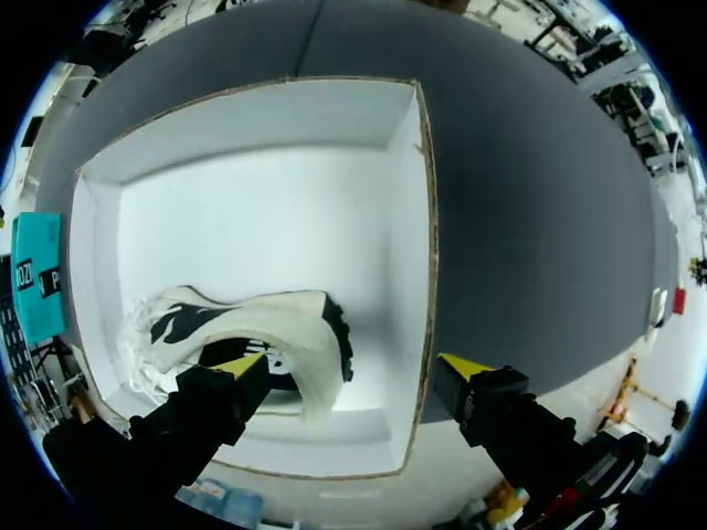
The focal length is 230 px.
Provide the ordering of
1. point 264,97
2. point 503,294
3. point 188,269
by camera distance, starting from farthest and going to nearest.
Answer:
point 503,294 > point 188,269 > point 264,97

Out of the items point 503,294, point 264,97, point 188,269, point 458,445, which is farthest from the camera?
point 458,445

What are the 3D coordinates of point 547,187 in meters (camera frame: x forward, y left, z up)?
(0.228, -0.271, 0.118)

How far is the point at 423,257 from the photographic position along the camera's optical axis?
129mm

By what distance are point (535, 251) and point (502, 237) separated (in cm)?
6.3

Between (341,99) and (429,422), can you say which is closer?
(341,99)

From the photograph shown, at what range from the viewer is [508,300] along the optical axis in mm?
234

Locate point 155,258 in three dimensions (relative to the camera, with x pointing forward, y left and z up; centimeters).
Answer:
(20.4, 23.9, 1.5)

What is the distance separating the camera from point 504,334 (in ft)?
0.78

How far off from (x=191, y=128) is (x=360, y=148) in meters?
0.16

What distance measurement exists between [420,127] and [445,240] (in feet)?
0.44

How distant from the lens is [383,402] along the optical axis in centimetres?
22.7

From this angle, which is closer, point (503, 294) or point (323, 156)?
point (323, 156)

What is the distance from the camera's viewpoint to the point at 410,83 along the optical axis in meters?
0.11

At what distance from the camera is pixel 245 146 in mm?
196

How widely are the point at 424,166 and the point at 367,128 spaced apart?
94 millimetres

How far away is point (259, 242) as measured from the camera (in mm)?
212

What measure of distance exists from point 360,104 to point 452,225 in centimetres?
14.9

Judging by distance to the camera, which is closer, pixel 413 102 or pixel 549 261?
pixel 413 102

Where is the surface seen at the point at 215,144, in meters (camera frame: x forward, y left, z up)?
(0.179, 0.139, 0.128)

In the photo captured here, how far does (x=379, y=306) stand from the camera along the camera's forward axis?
0.725 feet

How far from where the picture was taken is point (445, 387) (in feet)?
0.30

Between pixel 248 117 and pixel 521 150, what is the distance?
322 millimetres
